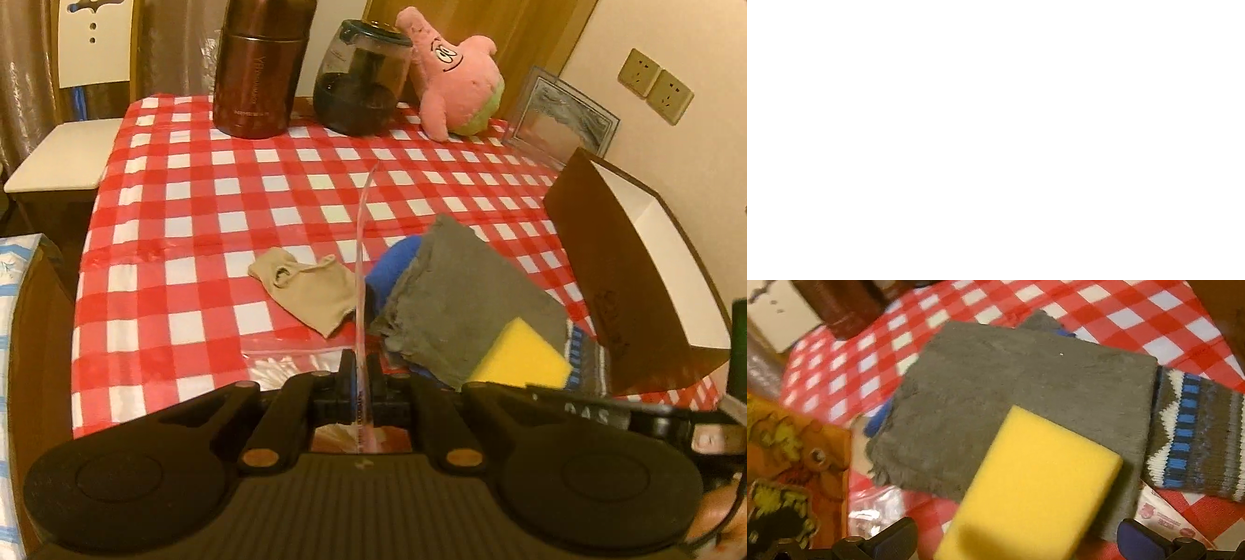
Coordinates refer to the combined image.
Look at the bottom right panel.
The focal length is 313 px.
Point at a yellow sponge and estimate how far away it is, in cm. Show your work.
Location: (1030, 504)
Endpoints: (969, 485), (1080, 543)
Size in the image = √((1080 − 969)² + (543 − 485)²) = 125 px
Real size ≈ 6.9 cm
Distance = focal length × real size ÷ size in the image = 313 × 6.9 ÷ 125 = 17.3 cm
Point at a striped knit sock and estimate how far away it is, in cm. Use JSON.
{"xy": [1205, 433], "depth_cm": 17.5}
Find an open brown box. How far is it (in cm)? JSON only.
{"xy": [1238, 283], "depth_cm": 16.6}
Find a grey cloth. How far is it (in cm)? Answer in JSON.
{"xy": [1018, 391], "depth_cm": 21.4}
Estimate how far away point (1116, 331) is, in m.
0.262
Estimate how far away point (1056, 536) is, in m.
0.155
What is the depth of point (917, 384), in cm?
21.8
